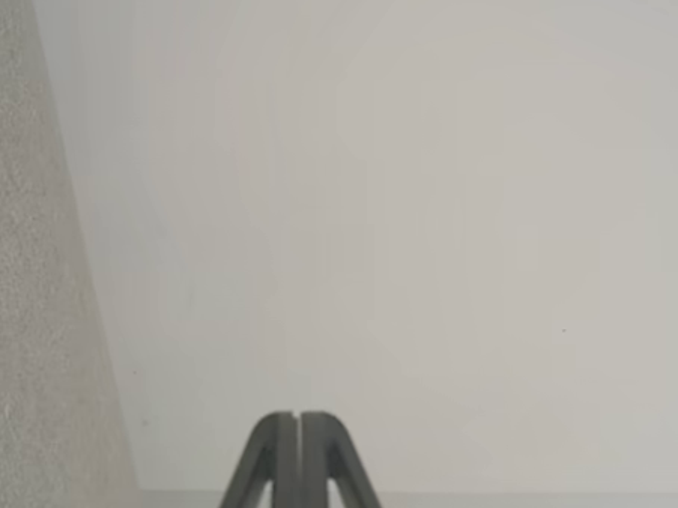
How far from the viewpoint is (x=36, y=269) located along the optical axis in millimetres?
345

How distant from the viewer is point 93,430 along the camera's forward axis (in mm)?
416

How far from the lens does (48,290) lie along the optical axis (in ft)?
1.18

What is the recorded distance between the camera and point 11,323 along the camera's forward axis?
31.1 centimetres

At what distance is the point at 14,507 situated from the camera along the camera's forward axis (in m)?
0.29
